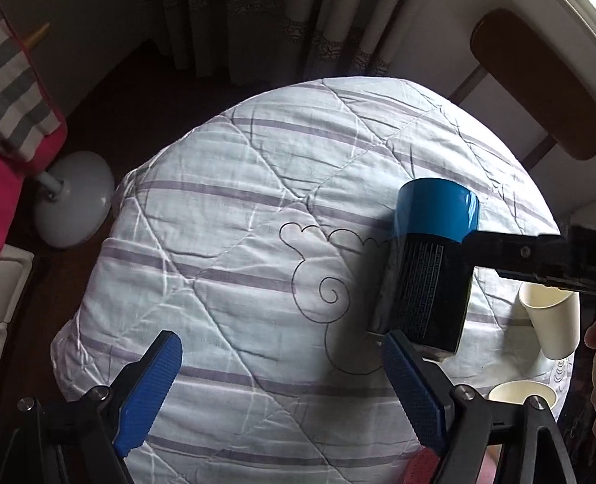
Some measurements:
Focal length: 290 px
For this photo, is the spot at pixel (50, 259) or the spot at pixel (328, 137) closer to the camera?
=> the spot at pixel (328, 137)
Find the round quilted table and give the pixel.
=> (239, 248)
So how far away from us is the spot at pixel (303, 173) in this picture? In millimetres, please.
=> approx. 218 mm
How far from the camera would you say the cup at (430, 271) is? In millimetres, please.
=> approx. 158 mm
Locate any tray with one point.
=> tray not visible
